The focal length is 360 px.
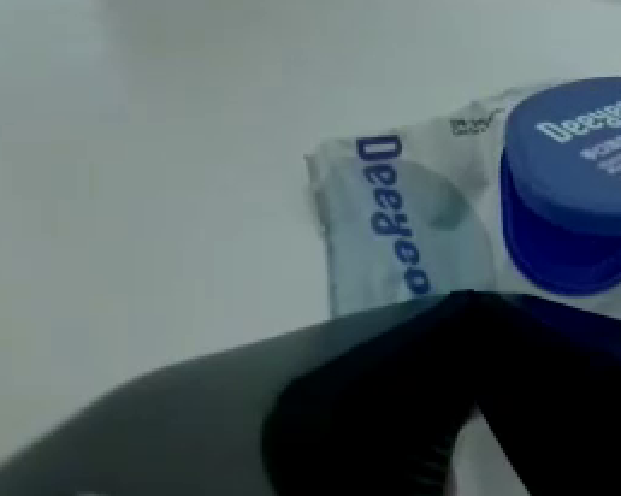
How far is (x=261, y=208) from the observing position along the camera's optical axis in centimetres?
13.5

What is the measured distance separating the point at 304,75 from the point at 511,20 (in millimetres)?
158

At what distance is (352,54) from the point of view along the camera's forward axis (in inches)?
6.94

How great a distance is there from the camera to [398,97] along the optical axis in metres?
0.158

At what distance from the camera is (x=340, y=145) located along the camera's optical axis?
4.87 inches

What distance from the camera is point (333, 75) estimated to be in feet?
0.552

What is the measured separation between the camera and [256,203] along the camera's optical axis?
0.445 ft

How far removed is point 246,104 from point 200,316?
9.2cm

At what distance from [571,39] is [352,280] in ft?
0.742

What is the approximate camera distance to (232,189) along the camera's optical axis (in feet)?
0.459

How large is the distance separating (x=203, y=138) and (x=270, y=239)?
56mm

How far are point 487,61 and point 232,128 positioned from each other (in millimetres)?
140

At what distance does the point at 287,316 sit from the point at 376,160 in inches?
2.21

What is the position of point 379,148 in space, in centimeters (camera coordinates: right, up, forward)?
(2.2, 3.3, 12.1)

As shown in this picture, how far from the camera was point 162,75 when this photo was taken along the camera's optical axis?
0.578 ft

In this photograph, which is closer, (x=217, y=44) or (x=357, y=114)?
(x=357, y=114)

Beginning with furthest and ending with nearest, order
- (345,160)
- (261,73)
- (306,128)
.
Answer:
(261,73) > (306,128) > (345,160)

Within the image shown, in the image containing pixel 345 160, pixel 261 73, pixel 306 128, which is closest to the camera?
pixel 345 160

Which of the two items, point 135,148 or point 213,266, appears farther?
point 135,148

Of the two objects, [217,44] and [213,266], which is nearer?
[213,266]

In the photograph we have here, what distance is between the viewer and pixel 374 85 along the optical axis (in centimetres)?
16.3

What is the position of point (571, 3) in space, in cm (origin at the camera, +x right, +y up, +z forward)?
(21.3, 20.5, 20.6)

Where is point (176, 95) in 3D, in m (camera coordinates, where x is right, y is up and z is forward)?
(-0.065, 0.065, 0.168)
